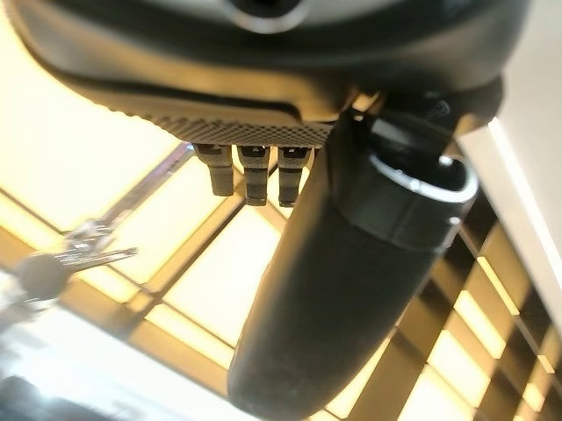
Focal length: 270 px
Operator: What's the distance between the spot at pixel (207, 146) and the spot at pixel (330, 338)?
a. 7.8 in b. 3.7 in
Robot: b
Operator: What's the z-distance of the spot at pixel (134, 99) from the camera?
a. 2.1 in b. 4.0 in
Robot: a
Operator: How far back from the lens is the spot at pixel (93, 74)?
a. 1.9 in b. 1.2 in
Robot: a
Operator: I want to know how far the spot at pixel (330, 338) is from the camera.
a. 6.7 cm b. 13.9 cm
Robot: a
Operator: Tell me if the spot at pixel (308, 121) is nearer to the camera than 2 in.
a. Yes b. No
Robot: b
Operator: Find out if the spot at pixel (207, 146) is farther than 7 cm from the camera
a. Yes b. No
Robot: a
